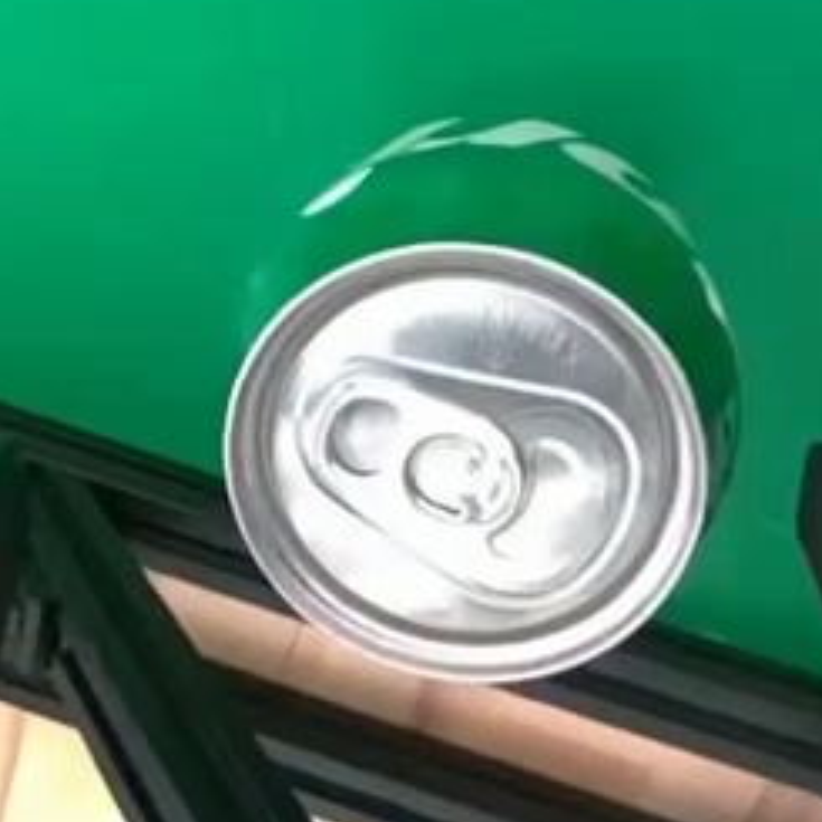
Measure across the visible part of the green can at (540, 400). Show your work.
Real span ~ 5.5 cm
Opposite edges: (233, 400), (736, 400)
Span in pixels = 736 - 233 = 503 px
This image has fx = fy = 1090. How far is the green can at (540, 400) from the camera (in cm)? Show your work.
Depth = focal length * real span / span in pixels = 1090 * 5.5 / 503 = 11.9 cm
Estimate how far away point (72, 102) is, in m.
0.238
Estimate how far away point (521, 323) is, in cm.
11.0
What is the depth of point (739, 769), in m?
0.240
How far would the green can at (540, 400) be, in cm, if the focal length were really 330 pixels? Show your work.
Depth = focal length * real span / span in pixels = 330 * 5.5 / 503 = 3.6 cm
